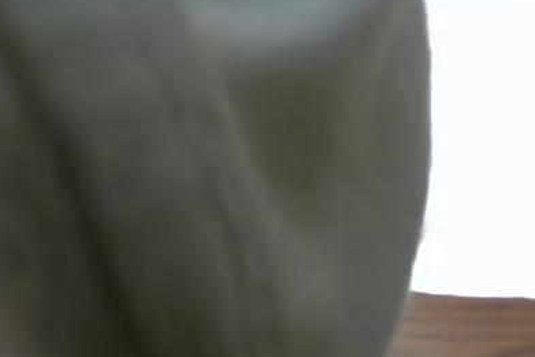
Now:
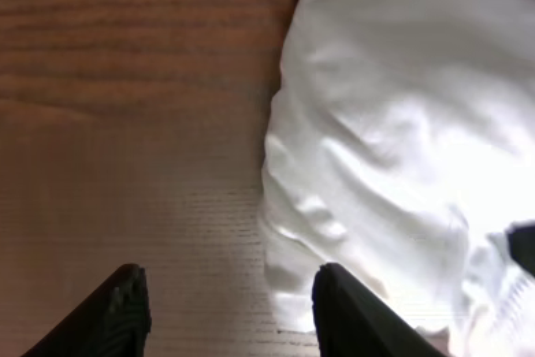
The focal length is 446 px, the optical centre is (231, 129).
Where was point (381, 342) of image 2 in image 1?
on the gripper
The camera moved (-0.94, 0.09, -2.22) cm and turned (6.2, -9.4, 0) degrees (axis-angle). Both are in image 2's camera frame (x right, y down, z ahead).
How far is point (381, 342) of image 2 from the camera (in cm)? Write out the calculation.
Same point in image 1: it moves with the camera, so can't triangulate
Estimated depth ≈ 6.0 cm
